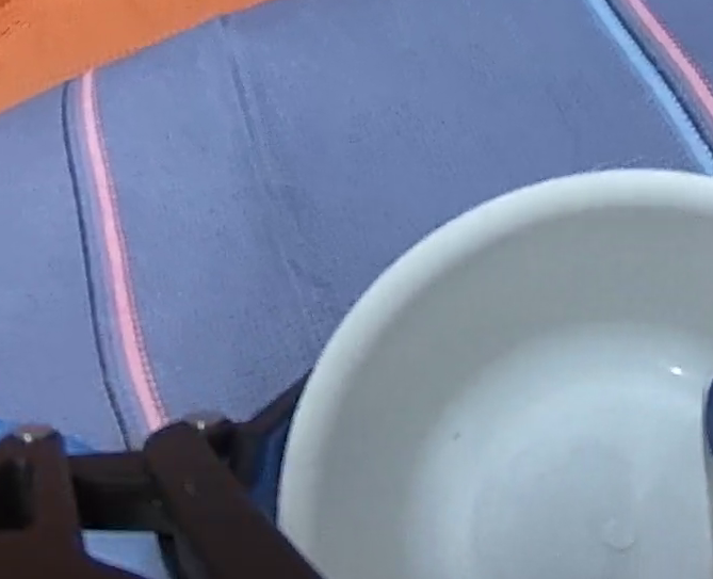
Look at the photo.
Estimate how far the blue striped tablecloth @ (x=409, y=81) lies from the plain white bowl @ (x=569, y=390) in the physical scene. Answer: 0.101 metres.
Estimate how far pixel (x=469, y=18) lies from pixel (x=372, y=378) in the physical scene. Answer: 0.125 metres.
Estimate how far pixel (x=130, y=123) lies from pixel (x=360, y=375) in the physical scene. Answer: 0.122 metres.
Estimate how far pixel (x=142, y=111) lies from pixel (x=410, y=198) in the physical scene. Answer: 0.081 metres.
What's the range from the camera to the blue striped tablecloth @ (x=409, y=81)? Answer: 0.201 metres.
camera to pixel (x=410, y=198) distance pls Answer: 0.187 metres.
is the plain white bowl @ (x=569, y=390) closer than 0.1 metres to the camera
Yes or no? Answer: No.
